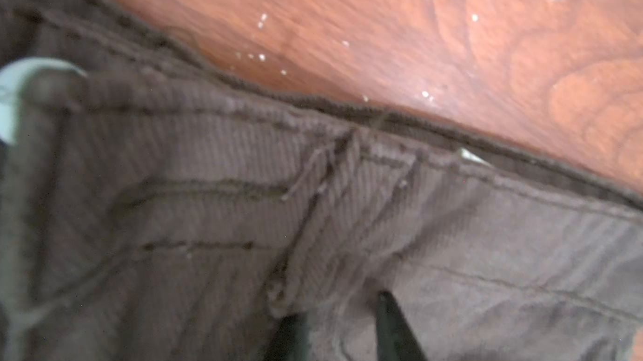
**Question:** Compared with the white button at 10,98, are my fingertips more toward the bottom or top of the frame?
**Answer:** The fingertips are nearer the bottom of the frame than the white button at 10,98.

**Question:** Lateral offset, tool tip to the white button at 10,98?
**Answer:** About 6.5 cm left.

